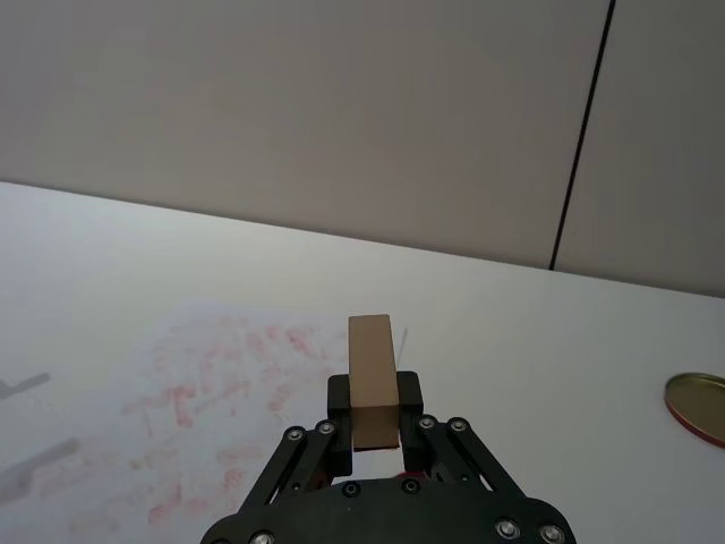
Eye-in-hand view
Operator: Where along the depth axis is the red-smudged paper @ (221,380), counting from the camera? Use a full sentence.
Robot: The picture puts the red-smudged paper @ (221,380) at a depth of 33.2 cm.
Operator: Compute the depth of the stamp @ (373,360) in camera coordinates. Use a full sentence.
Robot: From the lens, the stamp @ (373,360) is about 16.9 cm away.
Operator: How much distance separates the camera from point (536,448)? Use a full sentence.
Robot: The estimated depth of point (536,448) from the camera is 28.1 cm.
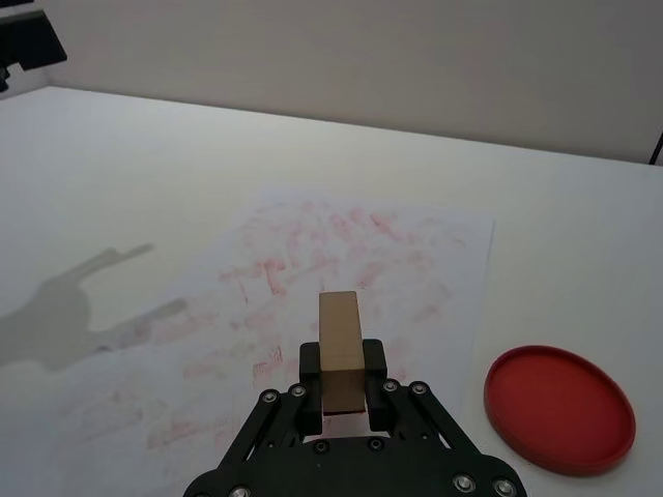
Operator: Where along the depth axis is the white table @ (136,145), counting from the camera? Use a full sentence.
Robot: The picture puts the white table @ (136,145) at a depth of 49.8 cm.
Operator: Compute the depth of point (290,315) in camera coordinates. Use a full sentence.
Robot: From the lens, point (290,315) is about 26.0 cm away.
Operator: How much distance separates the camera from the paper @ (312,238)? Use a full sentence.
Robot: The estimated depth of the paper @ (312,238) from the camera is 32.6 cm.
